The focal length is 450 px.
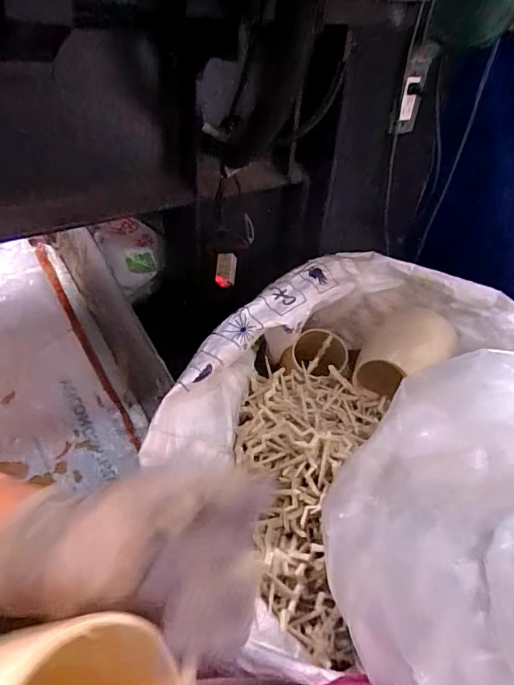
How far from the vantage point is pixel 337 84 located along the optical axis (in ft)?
2.20

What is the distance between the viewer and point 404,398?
0.49 metres

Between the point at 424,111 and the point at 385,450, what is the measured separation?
61.5cm

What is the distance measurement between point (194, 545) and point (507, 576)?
293 mm

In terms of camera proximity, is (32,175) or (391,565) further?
(32,175)

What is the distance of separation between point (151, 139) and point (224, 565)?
0.68m

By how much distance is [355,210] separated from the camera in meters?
0.91

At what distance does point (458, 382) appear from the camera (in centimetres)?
47.1

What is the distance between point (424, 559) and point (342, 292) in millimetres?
436

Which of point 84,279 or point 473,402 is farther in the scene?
point 84,279

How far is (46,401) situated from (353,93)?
0.72m

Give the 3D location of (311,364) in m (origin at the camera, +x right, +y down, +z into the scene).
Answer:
(0.095, 0.038, 0.781)

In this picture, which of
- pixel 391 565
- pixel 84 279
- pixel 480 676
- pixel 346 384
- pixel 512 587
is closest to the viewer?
pixel 480 676

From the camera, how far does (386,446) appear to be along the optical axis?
0.50 m

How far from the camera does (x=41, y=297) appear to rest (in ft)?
2.89

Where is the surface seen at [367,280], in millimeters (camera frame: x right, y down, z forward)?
(201, -112, 821)

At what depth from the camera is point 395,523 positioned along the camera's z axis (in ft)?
1.45

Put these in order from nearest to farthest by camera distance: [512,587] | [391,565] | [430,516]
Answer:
[512,587] → [391,565] → [430,516]

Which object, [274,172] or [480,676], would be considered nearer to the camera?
[480,676]

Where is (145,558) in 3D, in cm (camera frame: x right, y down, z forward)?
(-4.9, 9.6, 19.9)

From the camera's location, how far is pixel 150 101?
26.45 inches

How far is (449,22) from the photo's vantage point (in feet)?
2.13

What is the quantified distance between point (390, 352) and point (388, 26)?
472 millimetres
